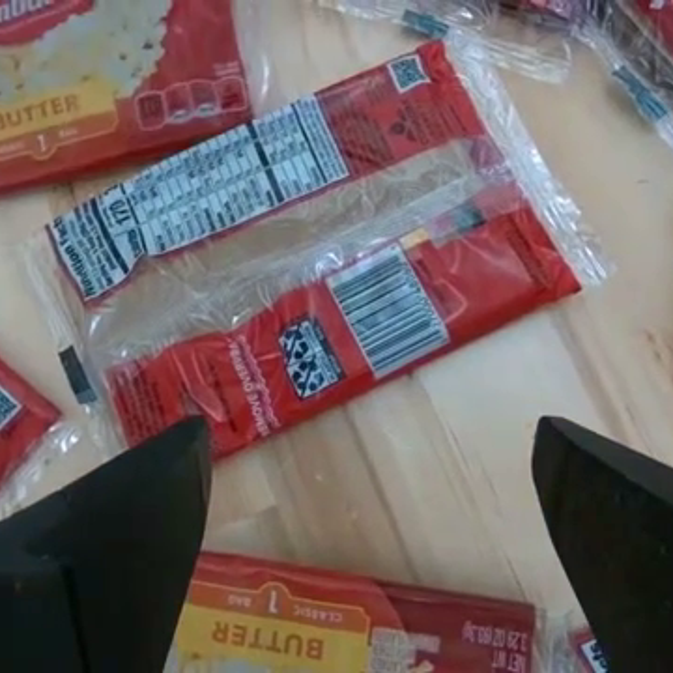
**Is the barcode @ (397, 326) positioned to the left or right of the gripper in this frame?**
Easy: right.

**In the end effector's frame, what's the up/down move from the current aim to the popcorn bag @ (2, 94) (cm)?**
Looks like 6.5 cm up.

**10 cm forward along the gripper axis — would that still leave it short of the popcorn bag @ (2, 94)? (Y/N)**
Y

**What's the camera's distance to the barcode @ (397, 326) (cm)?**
It's roughly 20.3 cm from the lens.

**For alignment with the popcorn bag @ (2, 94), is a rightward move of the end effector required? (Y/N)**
N

